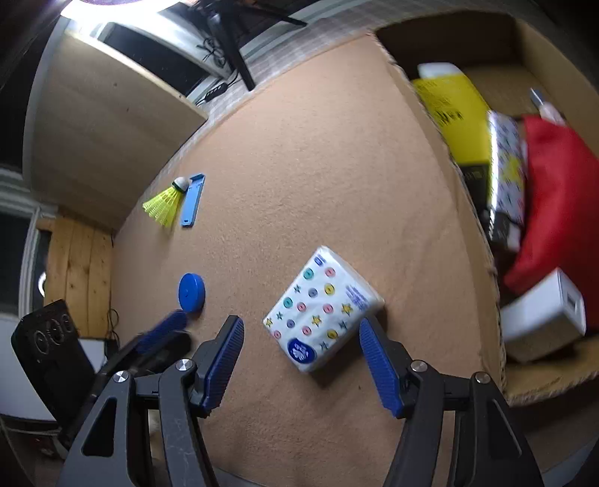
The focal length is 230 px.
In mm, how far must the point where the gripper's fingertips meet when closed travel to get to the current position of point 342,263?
49

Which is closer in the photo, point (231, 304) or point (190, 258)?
point (231, 304)

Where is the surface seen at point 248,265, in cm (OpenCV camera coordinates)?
(-5.2, 0.7, 22.9)

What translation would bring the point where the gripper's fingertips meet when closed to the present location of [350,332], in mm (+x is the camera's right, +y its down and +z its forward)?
(31, 10, 9)

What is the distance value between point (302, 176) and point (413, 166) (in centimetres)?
10.2

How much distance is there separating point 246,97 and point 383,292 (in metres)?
0.354

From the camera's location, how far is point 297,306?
0.155 meters

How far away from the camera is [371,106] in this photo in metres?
0.177

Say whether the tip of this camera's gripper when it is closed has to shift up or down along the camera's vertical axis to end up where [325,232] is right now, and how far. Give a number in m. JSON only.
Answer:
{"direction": "up", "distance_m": 0.058}

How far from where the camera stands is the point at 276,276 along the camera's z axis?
0.207 m

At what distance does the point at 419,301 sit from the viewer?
13.9 cm

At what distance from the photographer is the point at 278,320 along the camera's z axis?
0.161 meters

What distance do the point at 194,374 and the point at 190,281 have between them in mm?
218

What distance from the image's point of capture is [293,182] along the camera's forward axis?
21.3 cm

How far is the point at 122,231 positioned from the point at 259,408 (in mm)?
702

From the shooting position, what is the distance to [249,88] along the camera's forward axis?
11.69 inches

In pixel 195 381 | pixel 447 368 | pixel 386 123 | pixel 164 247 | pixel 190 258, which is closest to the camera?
pixel 195 381

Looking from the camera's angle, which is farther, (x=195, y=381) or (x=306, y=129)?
(x=306, y=129)

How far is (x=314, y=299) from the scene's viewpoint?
0.489 feet

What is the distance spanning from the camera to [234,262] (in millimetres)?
241

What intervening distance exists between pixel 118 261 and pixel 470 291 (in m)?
0.818

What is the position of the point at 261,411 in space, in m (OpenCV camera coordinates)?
(-0.039, 0.155, 0.194)

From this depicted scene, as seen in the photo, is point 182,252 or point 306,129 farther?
point 182,252

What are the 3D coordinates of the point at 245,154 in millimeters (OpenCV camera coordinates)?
(-70, -131, 264)

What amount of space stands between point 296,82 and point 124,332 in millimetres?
679

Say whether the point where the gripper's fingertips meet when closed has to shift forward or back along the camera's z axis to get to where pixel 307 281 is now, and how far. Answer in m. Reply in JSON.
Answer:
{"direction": "forward", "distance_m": 0.024}

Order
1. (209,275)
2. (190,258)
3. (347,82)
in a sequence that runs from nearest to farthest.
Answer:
(347,82)
(209,275)
(190,258)
